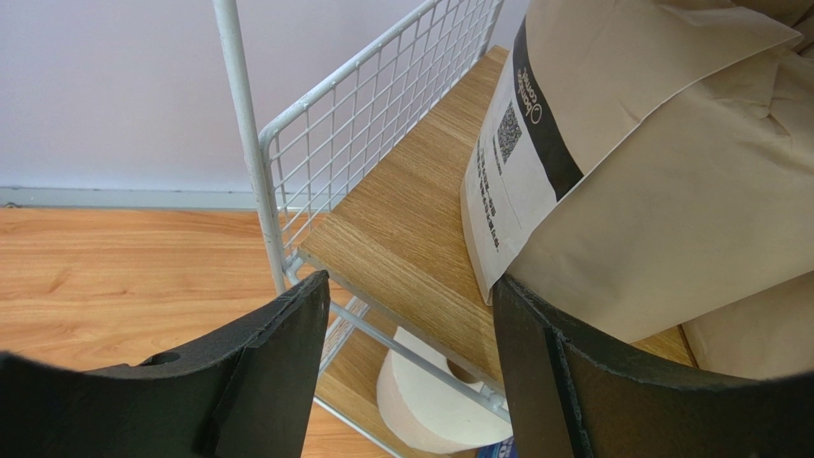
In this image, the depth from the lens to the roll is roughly 267 millimetres.
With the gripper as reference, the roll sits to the right.
